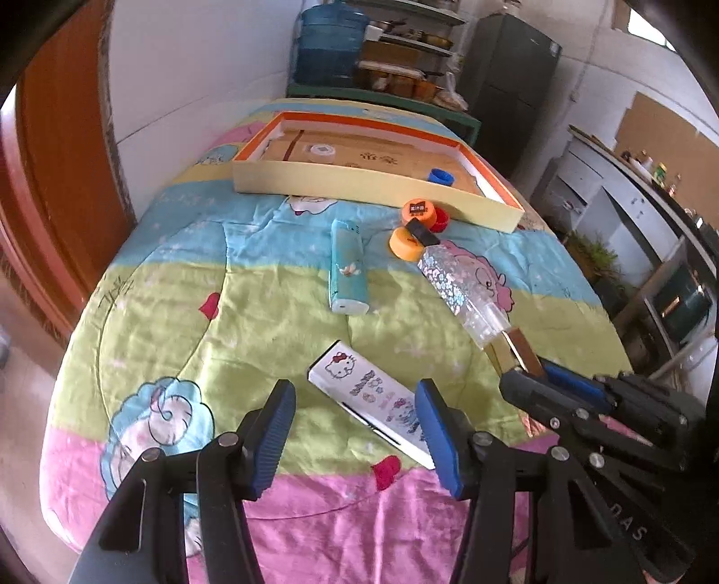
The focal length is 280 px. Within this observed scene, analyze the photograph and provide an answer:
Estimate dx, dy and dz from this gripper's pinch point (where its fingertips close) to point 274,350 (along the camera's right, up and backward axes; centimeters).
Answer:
(-4.2, 1.5, -0.9)

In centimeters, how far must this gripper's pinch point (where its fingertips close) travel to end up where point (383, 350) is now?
3.0

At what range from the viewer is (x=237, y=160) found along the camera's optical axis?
0.210 metres

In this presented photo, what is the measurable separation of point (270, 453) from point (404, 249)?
16.2 cm

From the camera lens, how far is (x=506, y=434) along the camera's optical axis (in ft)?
0.424

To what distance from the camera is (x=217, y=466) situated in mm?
62

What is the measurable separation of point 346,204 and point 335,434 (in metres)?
0.188

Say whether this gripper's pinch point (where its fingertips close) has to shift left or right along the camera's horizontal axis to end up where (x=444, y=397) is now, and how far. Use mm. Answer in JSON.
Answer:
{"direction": "right", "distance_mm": 48}

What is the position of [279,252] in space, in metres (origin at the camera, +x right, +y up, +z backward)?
(-0.053, 0.042, -0.182)

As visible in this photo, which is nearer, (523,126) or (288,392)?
(288,392)

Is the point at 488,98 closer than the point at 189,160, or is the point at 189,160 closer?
the point at 189,160

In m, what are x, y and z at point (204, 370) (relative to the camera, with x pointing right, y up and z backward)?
(-0.077, -0.029, -0.124)

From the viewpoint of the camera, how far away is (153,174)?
201 mm

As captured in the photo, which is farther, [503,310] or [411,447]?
[503,310]

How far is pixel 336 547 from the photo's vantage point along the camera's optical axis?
0.085m

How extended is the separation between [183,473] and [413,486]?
3.83 inches

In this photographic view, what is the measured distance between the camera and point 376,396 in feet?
0.407

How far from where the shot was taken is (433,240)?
19.6 cm

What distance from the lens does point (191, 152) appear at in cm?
26.6

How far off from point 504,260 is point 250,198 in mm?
240

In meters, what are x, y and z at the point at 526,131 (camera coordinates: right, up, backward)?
(1.378, 1.475, -1.546)

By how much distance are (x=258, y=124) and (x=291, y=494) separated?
522 mm

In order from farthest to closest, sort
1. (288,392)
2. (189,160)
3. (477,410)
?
(189,160) > (477,410) > (288,392)

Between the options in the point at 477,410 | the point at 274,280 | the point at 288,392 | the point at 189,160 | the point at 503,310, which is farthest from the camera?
the point at 189,160

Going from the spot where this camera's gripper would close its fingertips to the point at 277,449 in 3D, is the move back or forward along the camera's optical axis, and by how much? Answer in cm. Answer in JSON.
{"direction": "back", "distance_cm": 4.2}

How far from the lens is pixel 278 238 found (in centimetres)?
19.0

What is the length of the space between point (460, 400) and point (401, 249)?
11.3cm
